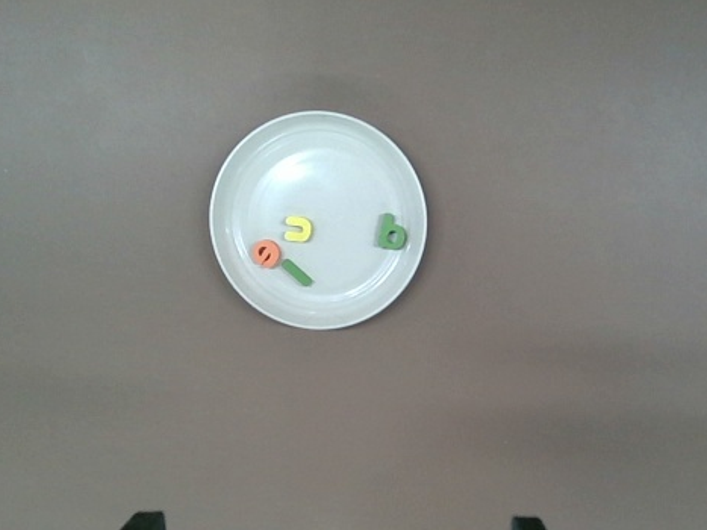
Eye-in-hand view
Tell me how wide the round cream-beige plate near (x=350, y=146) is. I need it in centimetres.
about 20.0 centimetres
